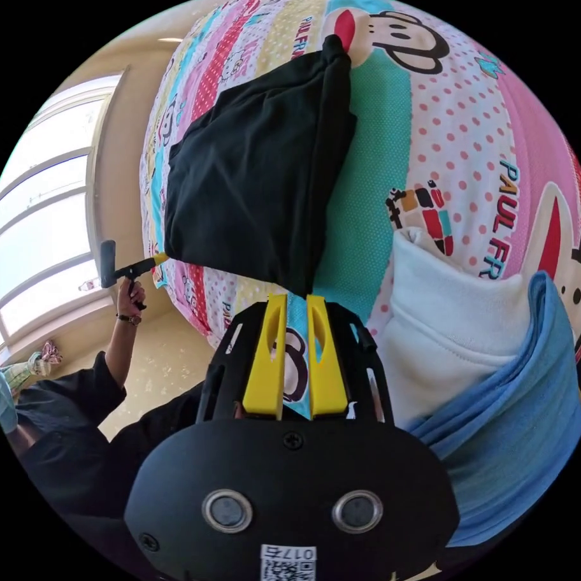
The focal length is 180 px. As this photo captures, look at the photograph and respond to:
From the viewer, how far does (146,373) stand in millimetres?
958

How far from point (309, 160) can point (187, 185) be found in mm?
233

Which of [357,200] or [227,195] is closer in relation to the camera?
[357,200]

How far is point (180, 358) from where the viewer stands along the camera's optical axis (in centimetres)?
111.5

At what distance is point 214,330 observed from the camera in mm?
377

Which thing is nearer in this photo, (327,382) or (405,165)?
(327,382)

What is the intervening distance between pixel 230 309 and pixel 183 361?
115.1cm

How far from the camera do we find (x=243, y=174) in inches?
6.38

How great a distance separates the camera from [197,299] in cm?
38.6

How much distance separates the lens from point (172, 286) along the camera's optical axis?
1.651 feet

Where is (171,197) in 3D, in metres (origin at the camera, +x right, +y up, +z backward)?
(-0.248, 0.199, -0.293)

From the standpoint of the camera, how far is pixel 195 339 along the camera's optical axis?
4.245 feet

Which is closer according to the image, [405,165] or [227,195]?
[405,165]

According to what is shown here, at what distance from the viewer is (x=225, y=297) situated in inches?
12.05

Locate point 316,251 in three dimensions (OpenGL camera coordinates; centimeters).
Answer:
(2.5, 3.7, -16.3)

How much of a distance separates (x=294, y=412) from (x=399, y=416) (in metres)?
0.267

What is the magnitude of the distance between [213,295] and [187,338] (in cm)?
125.4

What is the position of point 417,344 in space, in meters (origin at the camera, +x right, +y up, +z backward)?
(0.080, -0.033, -0.091)

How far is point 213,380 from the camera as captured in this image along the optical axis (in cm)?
6.6

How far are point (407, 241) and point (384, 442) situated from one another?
0.369 feet

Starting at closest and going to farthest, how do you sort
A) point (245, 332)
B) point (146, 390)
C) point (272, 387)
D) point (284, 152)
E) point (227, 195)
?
1. point (272, 387)
2. point (245, 332)
3. point (284, 152)
4. point (227, 195)
5. point (146, 390)

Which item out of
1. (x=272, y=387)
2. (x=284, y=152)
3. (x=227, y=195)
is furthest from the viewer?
(x=227, y=195)

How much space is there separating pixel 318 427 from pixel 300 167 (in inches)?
6.74
